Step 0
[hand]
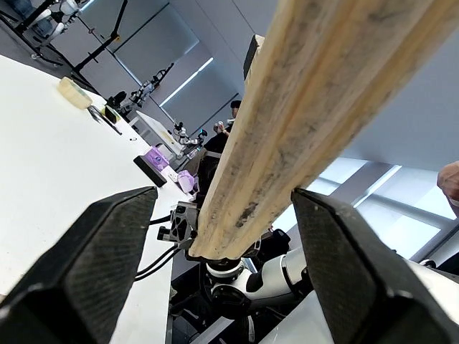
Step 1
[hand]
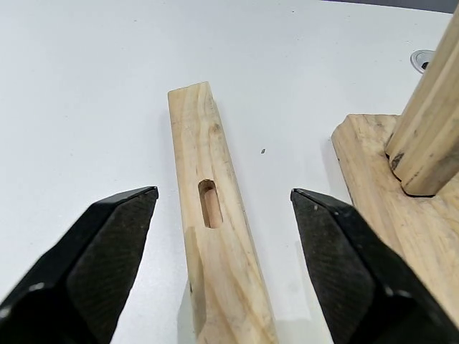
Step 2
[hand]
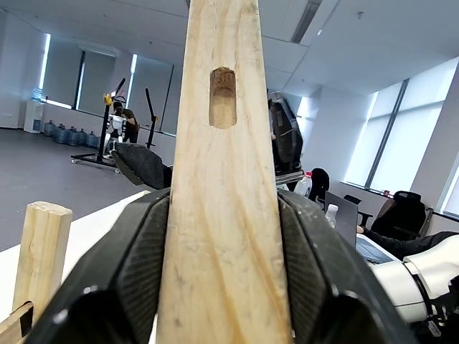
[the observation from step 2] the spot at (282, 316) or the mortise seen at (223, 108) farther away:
the mortise seen at (223, 108)
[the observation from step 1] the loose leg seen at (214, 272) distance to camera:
11.4 centimeters
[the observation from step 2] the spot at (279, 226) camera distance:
7.6 centimeters
